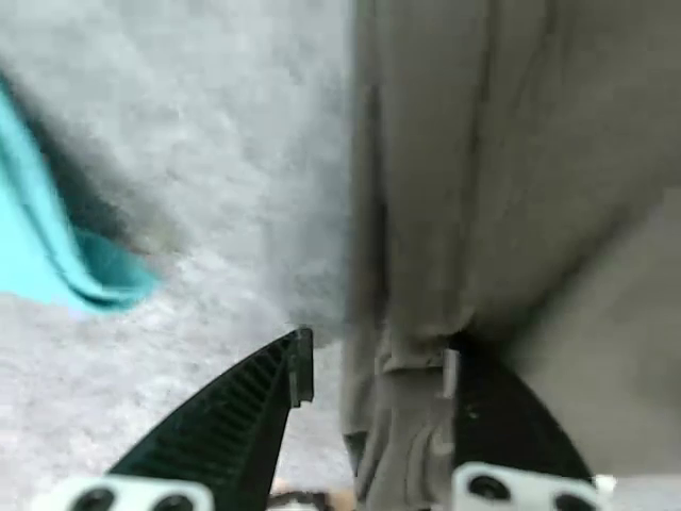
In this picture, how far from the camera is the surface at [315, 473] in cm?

I'd say 18.9 centimeters.

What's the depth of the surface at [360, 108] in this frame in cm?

That's 7.7 centimeters.

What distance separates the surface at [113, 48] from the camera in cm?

Approximately 6.9 centimeters.

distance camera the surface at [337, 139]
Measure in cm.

Estimated at 8.1 centimeters.

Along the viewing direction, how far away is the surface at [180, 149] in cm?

Depth: 8.2 centimeters.

